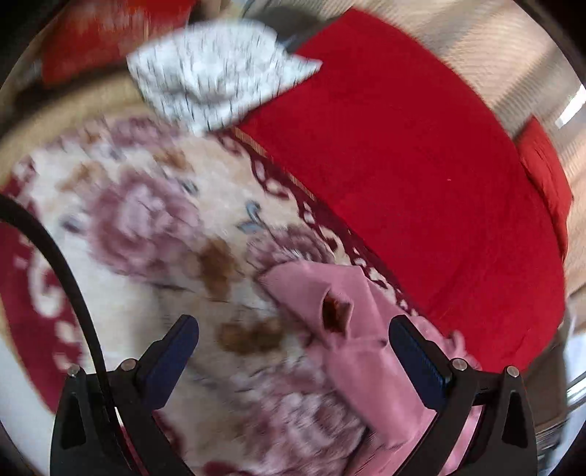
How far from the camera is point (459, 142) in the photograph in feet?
1.20

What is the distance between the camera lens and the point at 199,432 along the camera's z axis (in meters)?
0.12

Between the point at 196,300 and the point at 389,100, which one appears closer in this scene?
the point at 196,300

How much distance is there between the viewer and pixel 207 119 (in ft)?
1.00

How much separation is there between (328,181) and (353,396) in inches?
13.83

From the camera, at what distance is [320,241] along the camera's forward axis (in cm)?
32.1

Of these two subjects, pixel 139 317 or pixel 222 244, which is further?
pixel 222 244

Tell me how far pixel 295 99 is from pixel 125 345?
1.578 ft

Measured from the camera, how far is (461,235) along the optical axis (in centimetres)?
39.7

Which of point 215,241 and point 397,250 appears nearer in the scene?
point 215,241

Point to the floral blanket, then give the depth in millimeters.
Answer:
(154,227), 185 millimeters

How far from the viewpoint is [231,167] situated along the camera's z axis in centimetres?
29.7

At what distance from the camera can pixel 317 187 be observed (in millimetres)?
403

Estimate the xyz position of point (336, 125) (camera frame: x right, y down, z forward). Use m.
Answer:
(0.088, -0.253, 0.391)

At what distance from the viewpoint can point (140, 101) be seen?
0.839 feet

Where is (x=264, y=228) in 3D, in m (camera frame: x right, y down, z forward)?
(-0.034, -0.029, 0.273)

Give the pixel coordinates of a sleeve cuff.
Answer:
(330, 311)

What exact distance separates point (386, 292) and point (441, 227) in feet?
0.68

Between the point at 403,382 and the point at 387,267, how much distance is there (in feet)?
0.84
